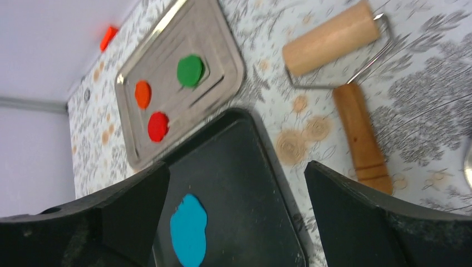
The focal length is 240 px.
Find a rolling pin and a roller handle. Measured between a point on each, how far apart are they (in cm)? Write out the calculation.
Rolling pin: at (349, 30), depth ≈ 24.4 cm
Roller handle: at (366, 153), depth ≈ 23.2 cm
Difference in the image plane ≈ 12.5 cm
Depth difference = 24.4 − 23.2 = 1.2 cm
Total distance = √(difference in the image plane² + depth difference²) = √(12.5² + 1.2²) = 12.6 cm
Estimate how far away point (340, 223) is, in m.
0.10
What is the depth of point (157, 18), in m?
0.51
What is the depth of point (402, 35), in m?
0.24
